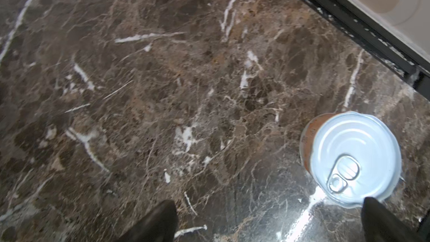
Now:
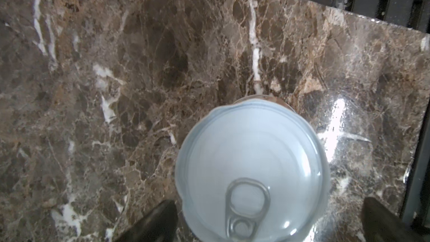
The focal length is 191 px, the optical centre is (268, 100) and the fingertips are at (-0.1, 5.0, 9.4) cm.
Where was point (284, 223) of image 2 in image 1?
[362, 192]
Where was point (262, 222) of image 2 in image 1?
[350, 185]
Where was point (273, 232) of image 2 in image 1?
[353, 195]
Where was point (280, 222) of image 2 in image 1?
[360, 190]
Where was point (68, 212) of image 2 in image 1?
[187, 133]
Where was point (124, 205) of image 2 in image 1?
[226, 146]
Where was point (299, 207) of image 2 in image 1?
[375, 186]
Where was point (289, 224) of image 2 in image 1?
[364, 194]
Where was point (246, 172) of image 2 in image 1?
[353, 152]
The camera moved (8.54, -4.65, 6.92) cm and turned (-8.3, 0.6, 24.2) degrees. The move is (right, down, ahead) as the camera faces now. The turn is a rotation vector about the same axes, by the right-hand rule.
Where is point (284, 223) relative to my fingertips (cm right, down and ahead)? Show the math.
In image 1: (362, 192)
Lens distortion: small
Without the rotation = (362, 192) rotated by (8.3, -0.6, -24.2) degrees = (378, 117)
Shift in y = 117 - 223 = -106 px
Pixels from centre = 117 - 100 = 17 px
Depth = (focal length * move down - pixels from centre * move ahead) / shift = (191 * (-4.65) - 17 * 6.92) / (-106) = (-888.15 - 117.64) / (-106) = -1005.79 / (-106) = 9.5 cm
Right of the camera: about 0.8 cm
Down from the camera: about 5.8 cm
Offset = (right, down, depth) - fingertips = (0.8, 5.8, 9.5) - (-0.1, 5.0, 9.4) = (0.9, 0.8, 0.1) cm
Would the fingertips close on that exact spot? yes
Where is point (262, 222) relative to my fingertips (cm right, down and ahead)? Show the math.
In image 1: (350, 185)
Lens distortion: small
Without the rotation = (350, 185) rotated by (8.3, -0.6, -24.2) degrees = (365, 116)
Shift in y = 116 - 222 = -106 px
Pixels from centre = 116 - 100 = 16 px
Depth = (focal length * move down - pixels from centre * move ahead) / shift = (191 * (-4.65) - 16 * 6.92) / (-106) = (-888.15 - 110.72) / (-106) = -998.87 / (-106) = 9.4 cm
Right of the camera: about -0.3 cm
Down from the camera: about 5.7 cm
Offset = (right, down, depth) - fingertips = (-0.3, 5.7, 9.4) - (-0.1, 5.0, 9.4) = (-0.2, 0.7, 0.0) cm
Would the fingertips close on that exact spot? yes
